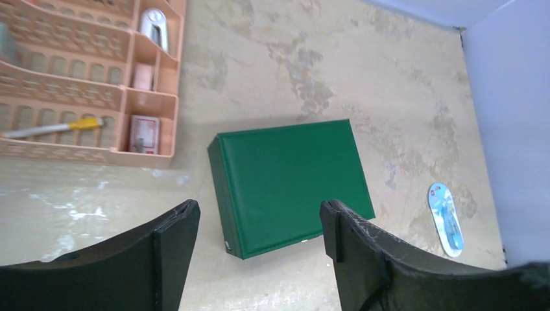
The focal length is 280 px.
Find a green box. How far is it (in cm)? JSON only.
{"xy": [287, 168], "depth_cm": 40.6}
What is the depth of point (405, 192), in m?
0.612
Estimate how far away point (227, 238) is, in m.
0.414
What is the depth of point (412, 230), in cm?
59.6
